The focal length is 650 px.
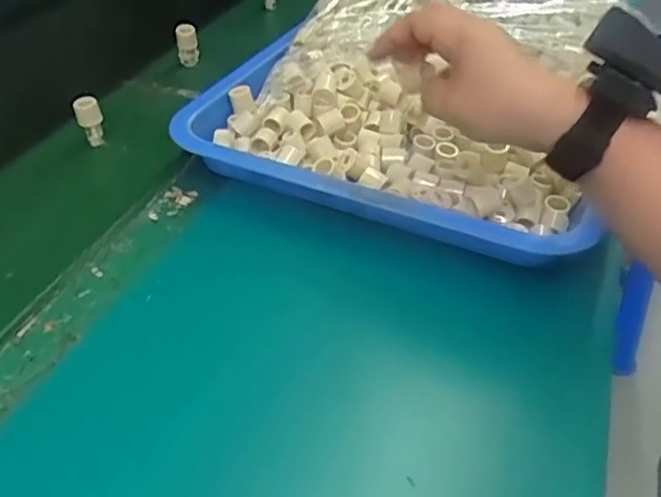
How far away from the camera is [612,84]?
354 mm

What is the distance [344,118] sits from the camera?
0.537 metres

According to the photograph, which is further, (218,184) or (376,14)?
(376,14)

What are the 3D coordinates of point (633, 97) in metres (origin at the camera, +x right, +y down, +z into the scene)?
(0.166, -0.083, 0.354)

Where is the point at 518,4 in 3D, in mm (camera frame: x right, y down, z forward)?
(194, -251, 668)

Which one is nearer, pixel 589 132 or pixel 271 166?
pixel 589 132

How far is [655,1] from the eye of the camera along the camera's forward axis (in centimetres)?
224.2

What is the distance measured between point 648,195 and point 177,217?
32.5 centimetres

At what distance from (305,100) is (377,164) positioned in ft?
0.298

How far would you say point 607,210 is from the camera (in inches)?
15.47

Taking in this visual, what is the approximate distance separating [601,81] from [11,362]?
375 mm

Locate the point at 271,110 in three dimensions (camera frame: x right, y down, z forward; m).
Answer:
(-0.050, -0.116, 0.548)

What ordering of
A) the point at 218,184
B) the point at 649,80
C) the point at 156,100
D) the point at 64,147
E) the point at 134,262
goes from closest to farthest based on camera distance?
the point at 649,80
the point at 134,262
the point at 218,184
the point at 64,147
the point at 156,100

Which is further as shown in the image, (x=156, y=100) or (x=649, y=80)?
(x=156, y=100)

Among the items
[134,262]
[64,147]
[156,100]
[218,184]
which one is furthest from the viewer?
[156,100]

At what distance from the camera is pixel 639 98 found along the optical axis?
1.164ft

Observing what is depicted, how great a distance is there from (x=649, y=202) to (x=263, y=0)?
2.016ft

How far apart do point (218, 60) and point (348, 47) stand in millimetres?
216

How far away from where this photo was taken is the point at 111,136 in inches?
23.38

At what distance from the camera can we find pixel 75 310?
42.0 centimetres

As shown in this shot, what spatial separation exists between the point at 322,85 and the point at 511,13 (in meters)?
0.244

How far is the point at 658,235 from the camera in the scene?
15.04 inches

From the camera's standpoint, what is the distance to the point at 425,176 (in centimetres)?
50.0
